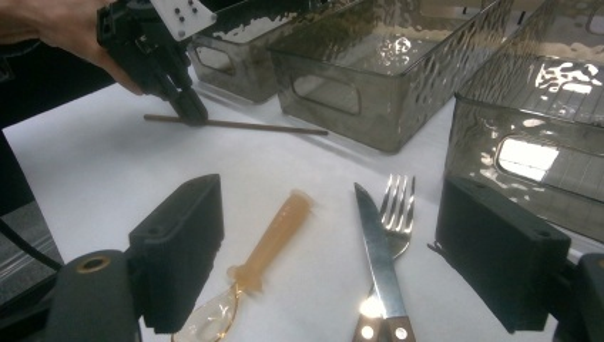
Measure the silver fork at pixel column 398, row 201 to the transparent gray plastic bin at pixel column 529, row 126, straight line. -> 0.098 m
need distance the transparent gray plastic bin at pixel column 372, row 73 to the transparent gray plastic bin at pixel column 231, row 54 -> 0.192 m
